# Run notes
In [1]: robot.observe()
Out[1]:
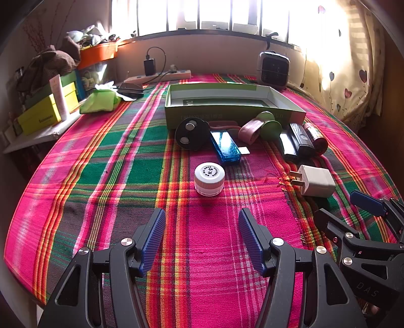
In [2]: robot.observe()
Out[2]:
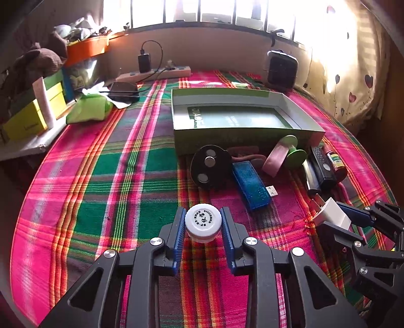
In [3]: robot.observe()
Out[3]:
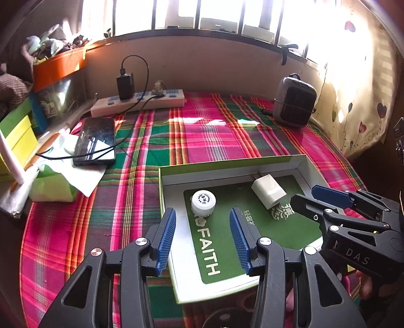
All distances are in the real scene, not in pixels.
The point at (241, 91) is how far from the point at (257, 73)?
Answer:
~0.091 m.
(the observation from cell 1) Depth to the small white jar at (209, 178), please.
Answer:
~0.129 m.
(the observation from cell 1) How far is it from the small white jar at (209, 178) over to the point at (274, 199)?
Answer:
~0.066 m.
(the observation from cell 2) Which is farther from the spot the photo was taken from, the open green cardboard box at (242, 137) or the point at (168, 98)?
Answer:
The point at (168, 98).
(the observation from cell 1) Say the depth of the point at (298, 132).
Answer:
~0.185 m.
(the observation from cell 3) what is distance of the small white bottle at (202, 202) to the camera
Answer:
~0.167 m.
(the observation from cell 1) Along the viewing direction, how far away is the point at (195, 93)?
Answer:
~0.311 m.
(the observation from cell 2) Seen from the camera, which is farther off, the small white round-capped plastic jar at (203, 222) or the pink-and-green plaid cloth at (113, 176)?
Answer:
The pink-and-green plaid cloth.
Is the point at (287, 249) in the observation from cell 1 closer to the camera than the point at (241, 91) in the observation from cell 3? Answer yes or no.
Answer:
Yes.
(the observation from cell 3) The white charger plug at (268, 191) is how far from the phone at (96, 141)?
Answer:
~0.282 m.
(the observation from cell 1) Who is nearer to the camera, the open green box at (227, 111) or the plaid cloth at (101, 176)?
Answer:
The plaid cloth.
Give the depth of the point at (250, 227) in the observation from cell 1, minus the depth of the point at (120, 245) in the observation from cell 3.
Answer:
-0.052 m.
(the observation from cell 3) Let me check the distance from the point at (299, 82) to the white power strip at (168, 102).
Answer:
~0.336 m.
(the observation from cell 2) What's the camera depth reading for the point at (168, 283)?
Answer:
~0.094 m.
